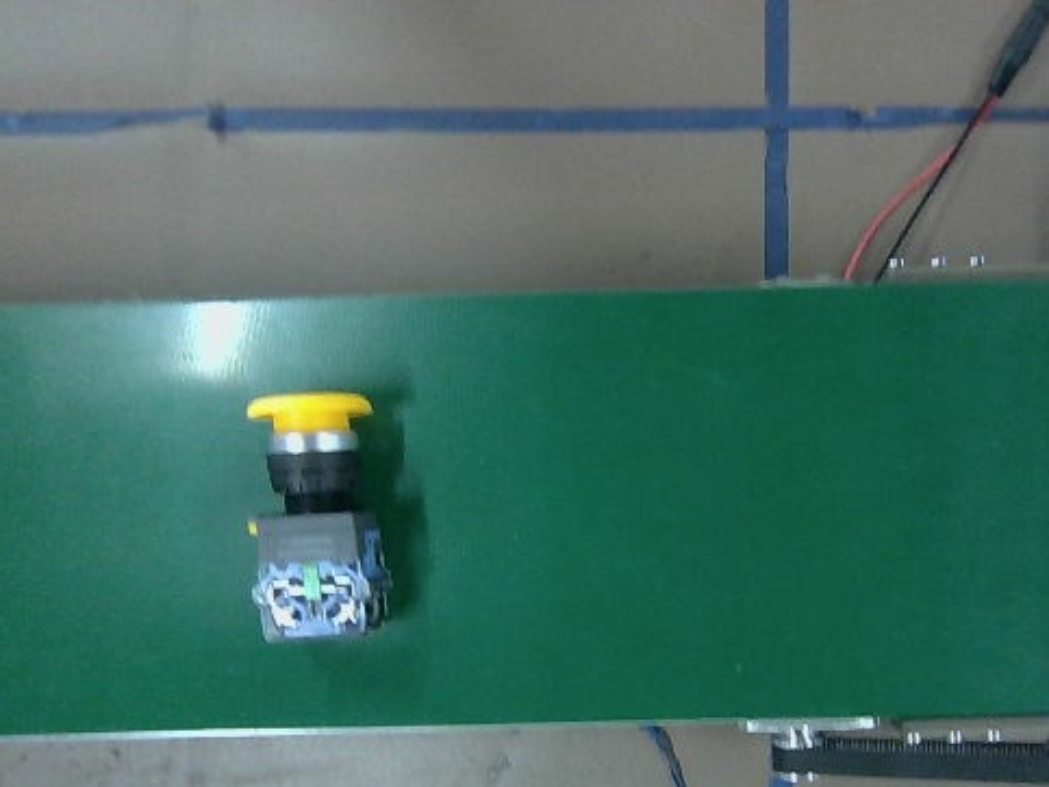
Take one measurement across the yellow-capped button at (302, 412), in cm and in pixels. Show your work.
Physical span ≈ 4.3 cm
Opposite edges: (246, 415), (372, 410)
Span in pixels = √((372 − 246)² + (415 − 410)²) = 126 px
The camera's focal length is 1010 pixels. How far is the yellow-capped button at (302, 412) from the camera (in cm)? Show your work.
Depth = focal length × physical span ÷ span in pixels = 1010 × 4.3 ÷ 126 = 34.5 cm
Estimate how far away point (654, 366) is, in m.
0.356
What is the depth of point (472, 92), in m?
0.425
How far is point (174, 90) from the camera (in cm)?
42.5
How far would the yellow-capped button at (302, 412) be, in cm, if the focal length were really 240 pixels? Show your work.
Depth = focal length × physical span ÷ span in pixels = 240 × 4.3 ÷ 126 = 8.2 cm
